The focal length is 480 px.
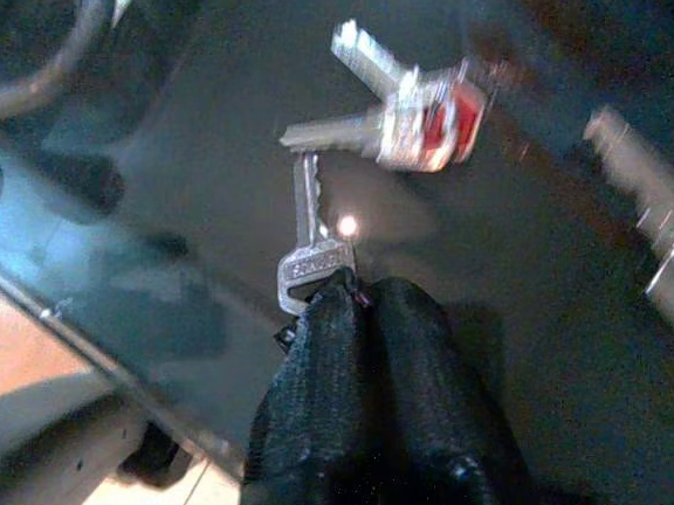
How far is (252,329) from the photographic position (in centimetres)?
12.2

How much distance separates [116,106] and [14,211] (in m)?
0.049

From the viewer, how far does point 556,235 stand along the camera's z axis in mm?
108

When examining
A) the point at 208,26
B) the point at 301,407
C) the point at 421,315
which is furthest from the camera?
the point at 208,26

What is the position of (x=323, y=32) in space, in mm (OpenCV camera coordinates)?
(-4, -61, 130)

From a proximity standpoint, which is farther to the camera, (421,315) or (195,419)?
(195,419)

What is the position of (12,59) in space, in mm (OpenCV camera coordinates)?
(-115, -68, 163)

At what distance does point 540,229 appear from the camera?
109mm

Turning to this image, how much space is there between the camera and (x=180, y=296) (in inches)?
5.14

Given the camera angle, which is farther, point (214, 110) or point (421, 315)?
point (214, 110)

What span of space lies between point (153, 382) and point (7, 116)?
109mm

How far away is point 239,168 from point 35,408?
255 mm

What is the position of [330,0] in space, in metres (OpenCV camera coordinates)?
(-0.002, -0.070, 0.132)

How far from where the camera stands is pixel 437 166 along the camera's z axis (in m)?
0.114

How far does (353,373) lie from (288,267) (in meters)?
0.045

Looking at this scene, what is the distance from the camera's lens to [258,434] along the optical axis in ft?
0.209

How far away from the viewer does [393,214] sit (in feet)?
0.386

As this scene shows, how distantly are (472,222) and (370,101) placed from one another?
0.133ft

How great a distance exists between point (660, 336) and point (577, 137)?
4.7 centimetres

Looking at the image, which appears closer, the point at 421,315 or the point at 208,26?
the point at 421,315

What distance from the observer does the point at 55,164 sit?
15.1 cm

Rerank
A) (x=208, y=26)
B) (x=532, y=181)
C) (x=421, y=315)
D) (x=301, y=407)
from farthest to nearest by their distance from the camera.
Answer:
1. (x=208, y=26)
2. (x=532, y=181)
3. (x=421, y=315)
4. (x=301, y=407)

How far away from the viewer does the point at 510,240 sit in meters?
0.110
